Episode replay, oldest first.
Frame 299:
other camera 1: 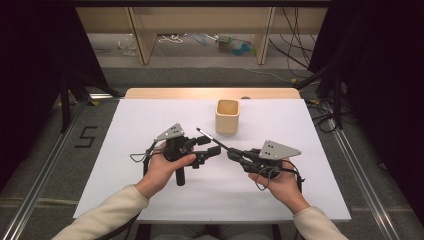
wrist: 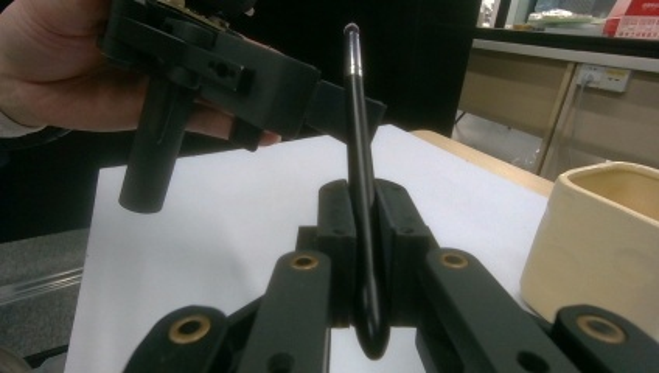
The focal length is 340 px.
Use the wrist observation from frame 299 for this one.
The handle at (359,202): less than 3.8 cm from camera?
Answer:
No.
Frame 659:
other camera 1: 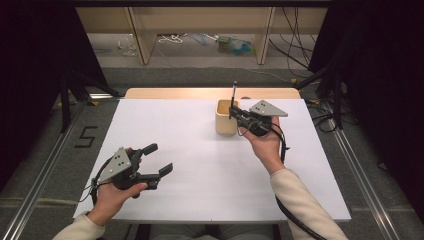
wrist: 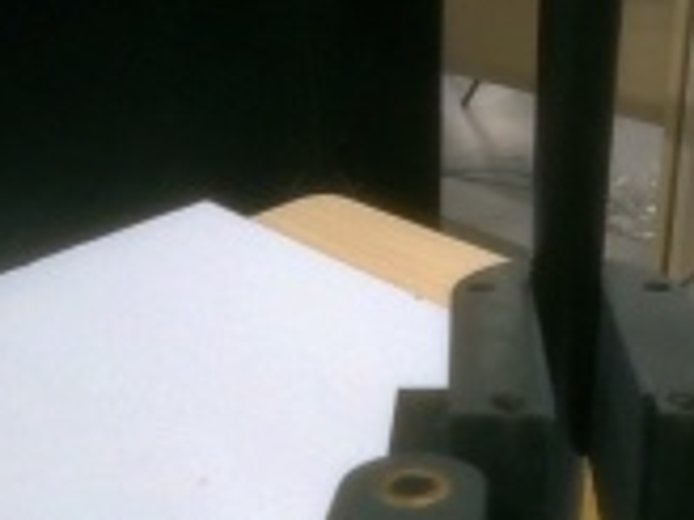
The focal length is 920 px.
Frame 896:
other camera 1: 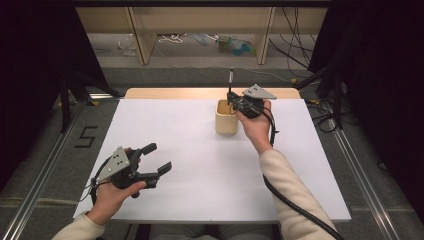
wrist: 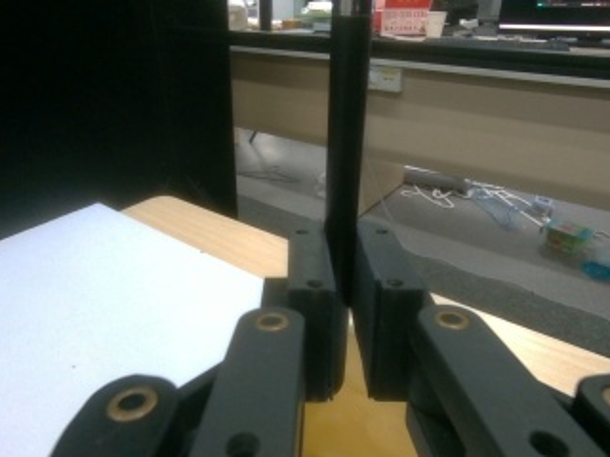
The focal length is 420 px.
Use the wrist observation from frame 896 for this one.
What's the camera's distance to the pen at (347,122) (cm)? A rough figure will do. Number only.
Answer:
9
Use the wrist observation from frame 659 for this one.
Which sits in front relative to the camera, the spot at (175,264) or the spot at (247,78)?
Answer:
spot at (175,264)
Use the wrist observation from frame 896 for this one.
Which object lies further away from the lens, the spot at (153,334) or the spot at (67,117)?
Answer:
spot at (67,117)
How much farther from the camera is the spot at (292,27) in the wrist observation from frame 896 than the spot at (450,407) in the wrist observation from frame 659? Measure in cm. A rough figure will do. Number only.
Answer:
151
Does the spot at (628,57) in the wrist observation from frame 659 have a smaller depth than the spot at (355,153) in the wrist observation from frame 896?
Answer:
No.
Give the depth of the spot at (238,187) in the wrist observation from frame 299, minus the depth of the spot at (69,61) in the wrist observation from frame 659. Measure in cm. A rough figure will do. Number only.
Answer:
-59
